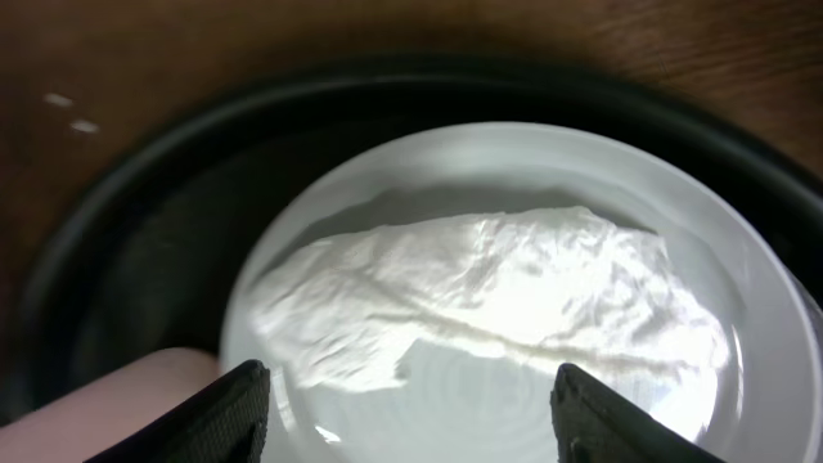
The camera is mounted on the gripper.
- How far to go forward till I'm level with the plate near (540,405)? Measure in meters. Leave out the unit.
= 0.042
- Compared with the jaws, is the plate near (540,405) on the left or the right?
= right
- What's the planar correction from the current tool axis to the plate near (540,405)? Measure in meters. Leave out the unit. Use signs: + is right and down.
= 0.049, 0.053
